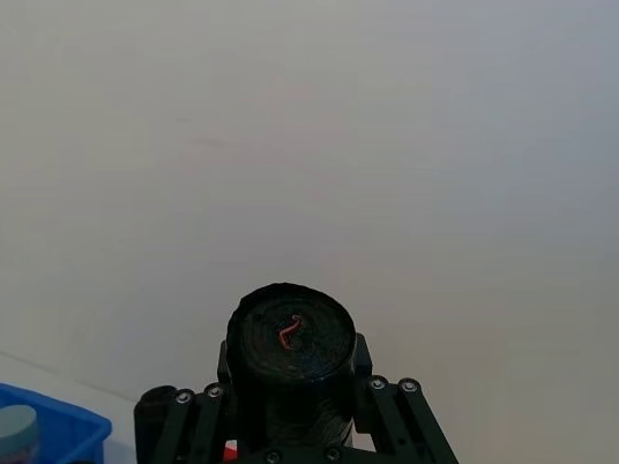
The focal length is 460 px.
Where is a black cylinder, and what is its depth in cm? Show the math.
Pixel: (290, 332)
Edges: (229, 367), (352, 367)
Span in the image = 352 - 229 = 123 px
Physical span ≈ 3.7 cm
Distance from the camera = focal length * physical span / span in the image = 460 * 3.7 / 123 = 13.8 cm
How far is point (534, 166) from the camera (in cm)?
36.6
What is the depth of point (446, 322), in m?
0.42
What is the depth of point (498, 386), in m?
0.41
